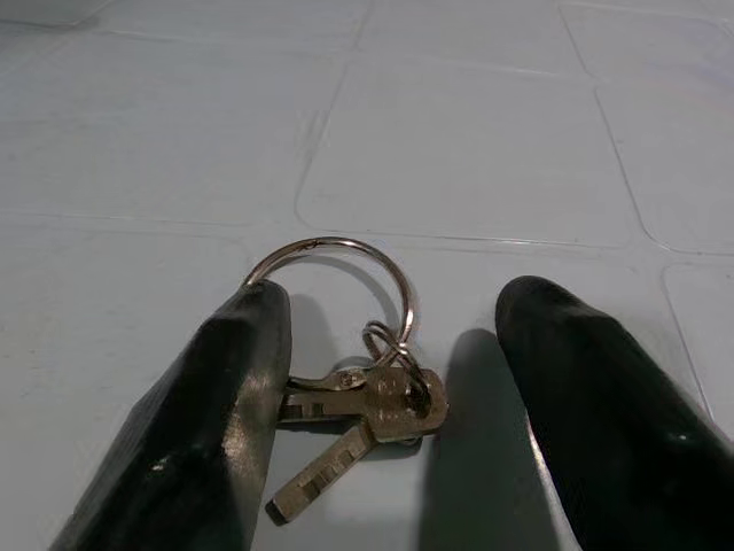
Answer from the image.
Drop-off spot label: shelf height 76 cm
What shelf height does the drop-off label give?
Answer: The label gives a shelf height of 76 cm.
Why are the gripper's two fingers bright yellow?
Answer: They aren't yellow; they're black.
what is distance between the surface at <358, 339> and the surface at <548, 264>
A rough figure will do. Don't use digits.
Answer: Six centimetres
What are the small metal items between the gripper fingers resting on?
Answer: A white tiled surface
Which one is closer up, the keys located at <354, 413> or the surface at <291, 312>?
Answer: The keys located at <354, 413>
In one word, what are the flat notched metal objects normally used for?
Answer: Unlocking
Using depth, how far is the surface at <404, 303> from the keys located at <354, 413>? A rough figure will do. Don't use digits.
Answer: Three centimetres
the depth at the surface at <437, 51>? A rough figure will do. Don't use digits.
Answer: Twenty-one centimetres
